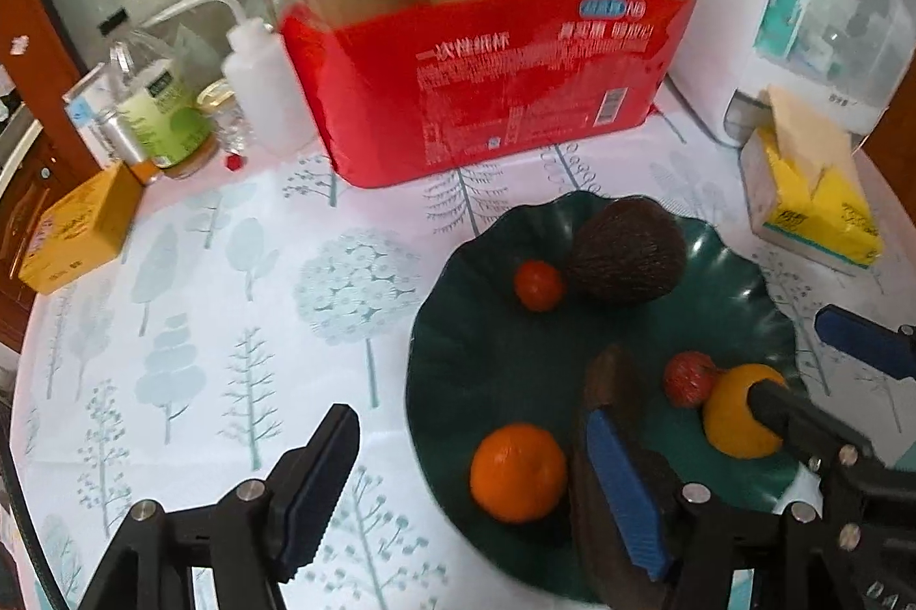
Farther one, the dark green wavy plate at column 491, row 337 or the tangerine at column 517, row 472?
dark green wavy plate
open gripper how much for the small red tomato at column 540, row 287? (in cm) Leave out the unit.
2.9
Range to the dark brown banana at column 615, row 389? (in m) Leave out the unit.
0.178
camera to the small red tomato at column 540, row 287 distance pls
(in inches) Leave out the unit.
8.6
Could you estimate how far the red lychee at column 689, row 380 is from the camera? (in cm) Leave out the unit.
18.4
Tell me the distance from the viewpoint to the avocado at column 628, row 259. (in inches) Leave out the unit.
7.8
